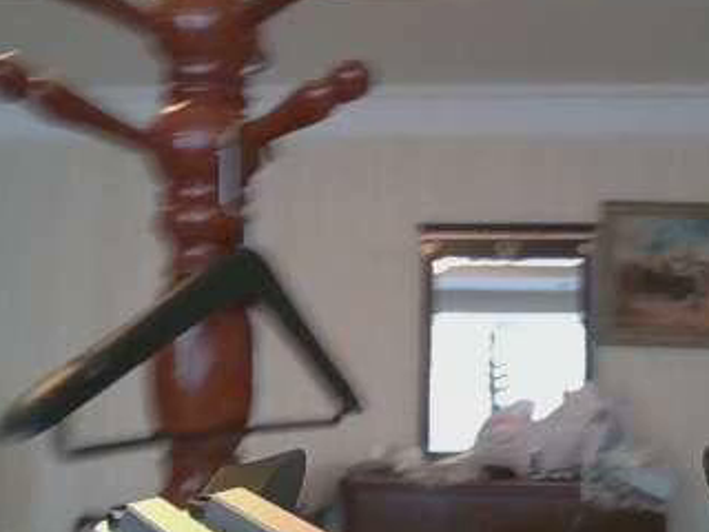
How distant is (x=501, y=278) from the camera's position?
142.95 inches

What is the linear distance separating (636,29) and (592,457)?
1.551m

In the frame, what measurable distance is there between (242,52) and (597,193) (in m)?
3.181

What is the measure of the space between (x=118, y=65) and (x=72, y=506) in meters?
1.862

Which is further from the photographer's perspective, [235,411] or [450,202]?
[450,202]

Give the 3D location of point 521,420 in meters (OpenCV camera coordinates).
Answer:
(0.642, 0.589, 3.295)

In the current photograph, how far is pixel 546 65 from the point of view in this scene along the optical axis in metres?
3.472

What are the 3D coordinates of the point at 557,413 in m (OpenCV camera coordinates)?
(0.765, 0.555, 3.229)

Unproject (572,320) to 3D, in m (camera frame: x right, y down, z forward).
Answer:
(0.907, 0.225, 3.553)

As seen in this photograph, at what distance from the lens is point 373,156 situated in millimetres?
3856

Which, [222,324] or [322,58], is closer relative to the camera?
[222,324]

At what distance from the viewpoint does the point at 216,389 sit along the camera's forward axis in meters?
0.643

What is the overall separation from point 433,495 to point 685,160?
1773mm

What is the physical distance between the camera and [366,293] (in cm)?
376.3

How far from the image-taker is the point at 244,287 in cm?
63.9

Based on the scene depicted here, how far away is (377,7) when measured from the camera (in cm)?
305.2

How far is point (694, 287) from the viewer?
11.533 feet

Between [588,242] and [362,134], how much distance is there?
3.597 ft

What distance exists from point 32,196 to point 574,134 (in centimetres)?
243.9

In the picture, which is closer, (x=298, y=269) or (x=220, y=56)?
(x=220, y=56)

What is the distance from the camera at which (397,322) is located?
3719 mm
